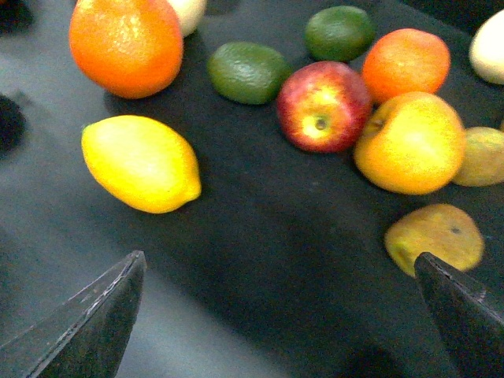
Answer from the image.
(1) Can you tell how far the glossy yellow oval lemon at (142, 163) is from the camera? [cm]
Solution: 20.4 centimeters
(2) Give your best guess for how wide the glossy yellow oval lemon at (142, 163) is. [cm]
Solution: 7.0 centimeters
